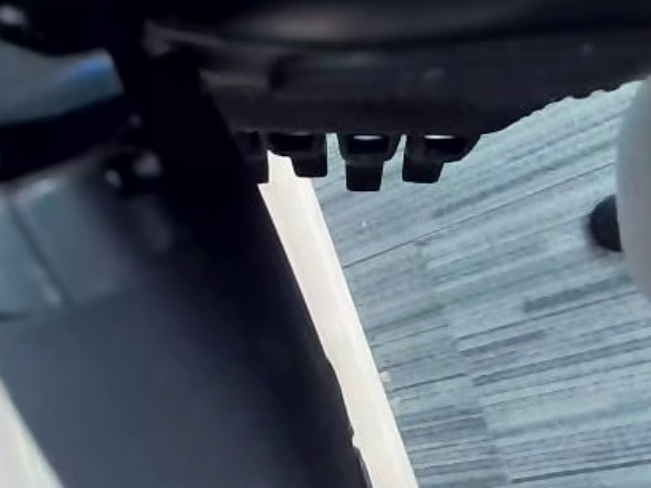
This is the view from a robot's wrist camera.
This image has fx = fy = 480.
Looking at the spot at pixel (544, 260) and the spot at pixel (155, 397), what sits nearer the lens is the spot at pixel (155, 397).
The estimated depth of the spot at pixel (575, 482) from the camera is 56.6 cm.
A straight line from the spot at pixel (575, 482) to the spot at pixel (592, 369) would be 13.8 cm long.
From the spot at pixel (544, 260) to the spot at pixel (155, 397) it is 57.6 cm.
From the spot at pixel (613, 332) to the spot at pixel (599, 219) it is 12.8 cm.
